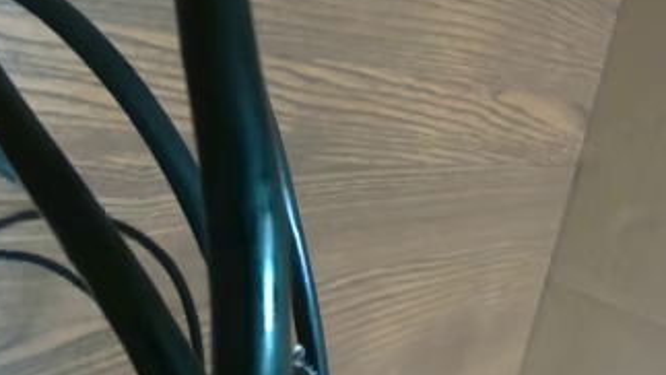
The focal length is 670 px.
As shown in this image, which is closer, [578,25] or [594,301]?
[578,25]

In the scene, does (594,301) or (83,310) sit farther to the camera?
(594,301)

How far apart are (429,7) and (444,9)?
0.93 inches

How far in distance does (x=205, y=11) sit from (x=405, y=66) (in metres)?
0.480

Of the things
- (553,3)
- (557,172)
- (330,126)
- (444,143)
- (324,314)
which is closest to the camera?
(330,126)

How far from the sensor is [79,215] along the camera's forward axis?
0.070m

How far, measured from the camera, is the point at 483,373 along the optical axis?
826 mm

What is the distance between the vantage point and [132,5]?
328mm

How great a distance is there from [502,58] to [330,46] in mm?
249

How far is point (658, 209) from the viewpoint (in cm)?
81.0

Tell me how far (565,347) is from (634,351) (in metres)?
0.080

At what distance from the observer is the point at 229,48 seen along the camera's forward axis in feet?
0.184

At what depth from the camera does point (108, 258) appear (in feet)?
0.229

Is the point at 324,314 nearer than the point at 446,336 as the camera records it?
Yes

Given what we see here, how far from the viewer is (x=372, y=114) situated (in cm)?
51.0

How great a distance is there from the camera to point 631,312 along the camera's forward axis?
83.2 centimetres

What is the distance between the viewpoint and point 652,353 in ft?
2.686

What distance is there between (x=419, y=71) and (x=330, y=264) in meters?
0.169

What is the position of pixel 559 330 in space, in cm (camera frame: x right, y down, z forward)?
(28.5, 18.1, 88.6)

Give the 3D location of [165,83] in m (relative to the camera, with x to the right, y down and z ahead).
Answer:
(-0.091, -0.057, 0.357)

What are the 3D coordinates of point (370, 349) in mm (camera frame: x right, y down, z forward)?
(31, 143, 607)

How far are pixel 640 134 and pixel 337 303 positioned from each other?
0.476 m

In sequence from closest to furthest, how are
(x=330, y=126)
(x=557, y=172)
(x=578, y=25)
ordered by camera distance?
(x=330, y=126), (x=578, y=25), (x=557, y=172)
